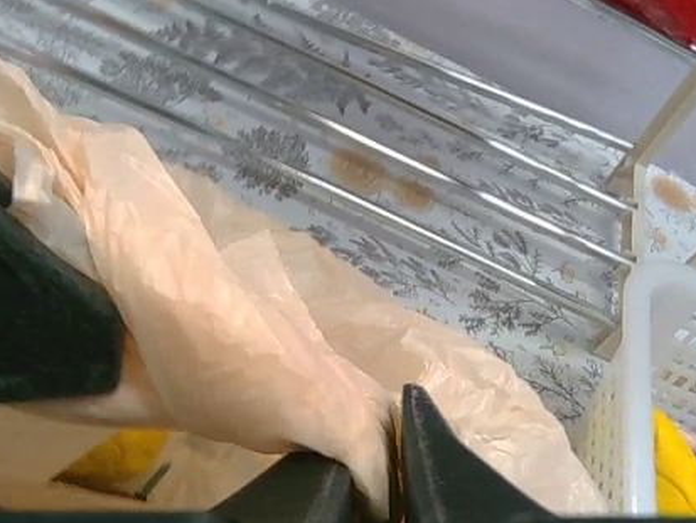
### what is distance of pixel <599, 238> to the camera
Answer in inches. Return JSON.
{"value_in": 19.2}

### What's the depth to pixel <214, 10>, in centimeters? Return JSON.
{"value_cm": 50.2}

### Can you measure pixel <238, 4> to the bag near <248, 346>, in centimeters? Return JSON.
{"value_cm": 48.4}

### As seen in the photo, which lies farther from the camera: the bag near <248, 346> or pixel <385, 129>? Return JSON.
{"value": "pixel <385, 129>"}

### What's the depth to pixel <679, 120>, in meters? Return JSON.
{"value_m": 0.473}

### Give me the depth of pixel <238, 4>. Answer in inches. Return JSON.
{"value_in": 20.7}

